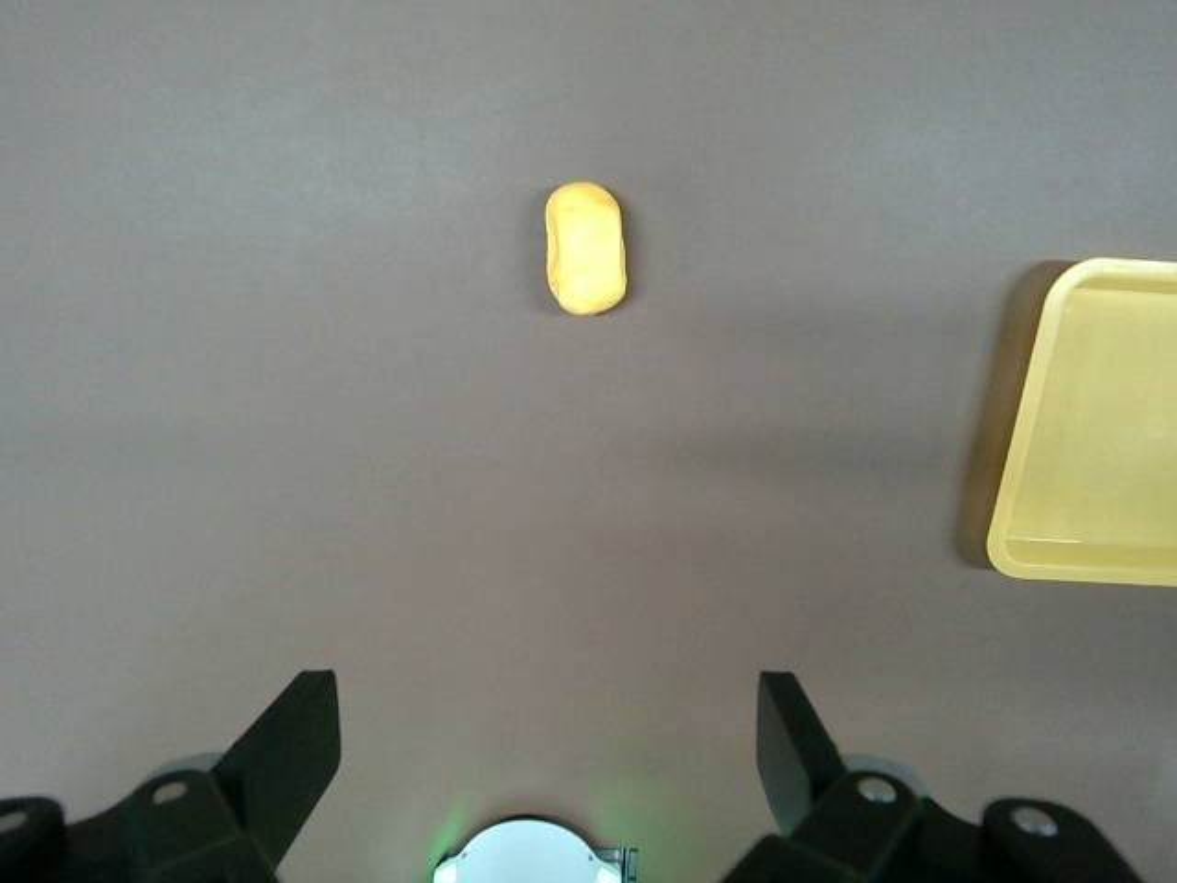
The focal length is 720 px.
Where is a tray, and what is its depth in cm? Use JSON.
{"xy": [1085, 554], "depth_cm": 60.5}
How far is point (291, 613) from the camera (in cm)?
63.0
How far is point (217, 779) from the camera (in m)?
0.114
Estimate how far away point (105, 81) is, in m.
0.512
